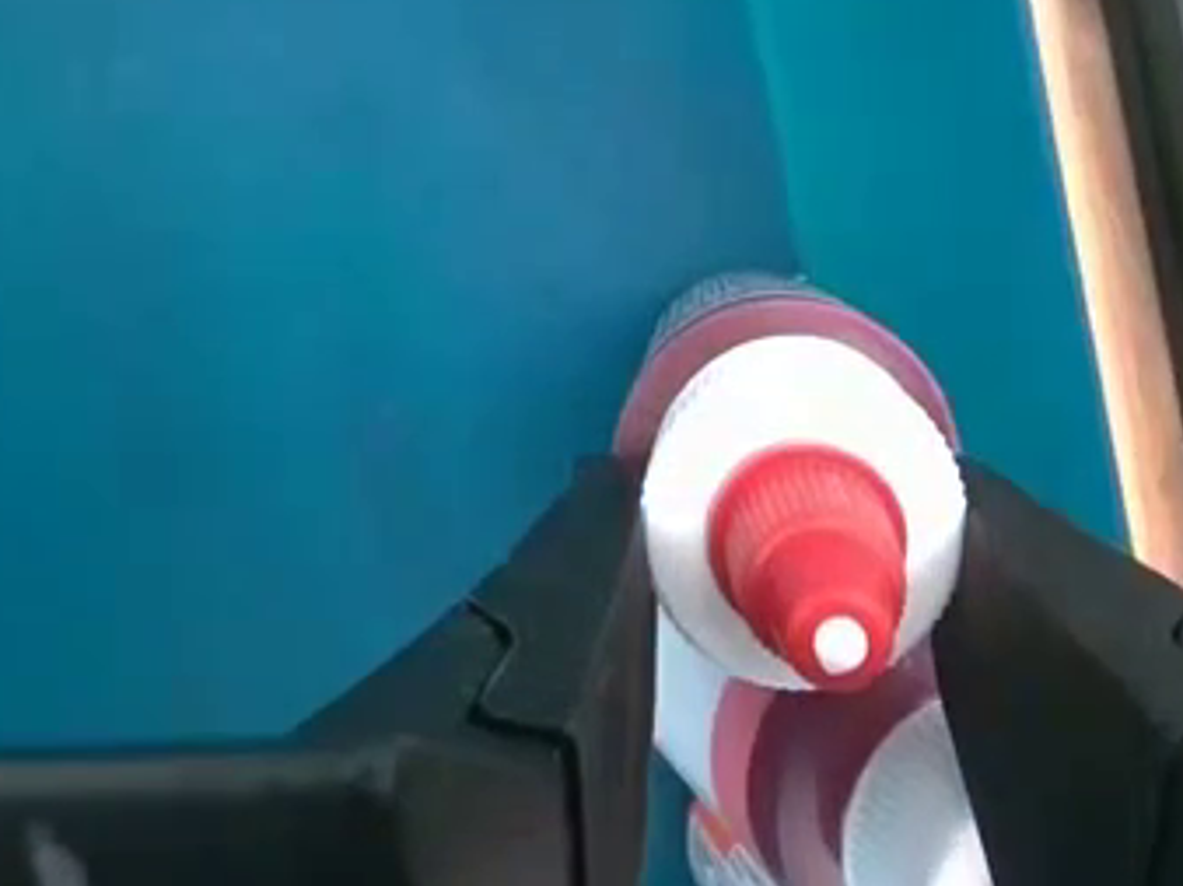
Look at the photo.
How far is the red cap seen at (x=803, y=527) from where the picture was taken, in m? 0.083 meters
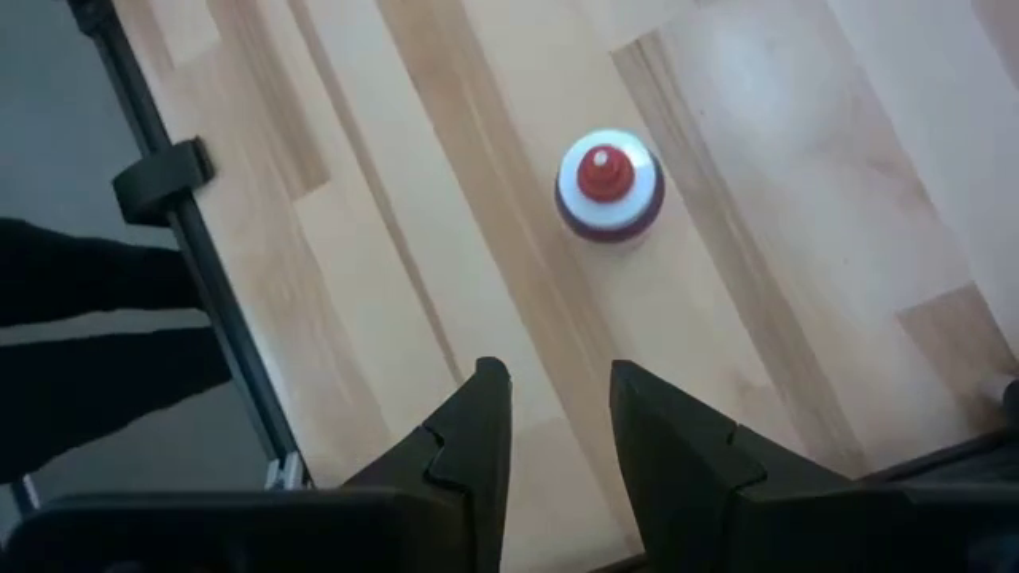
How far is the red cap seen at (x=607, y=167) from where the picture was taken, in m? 0.141 meters
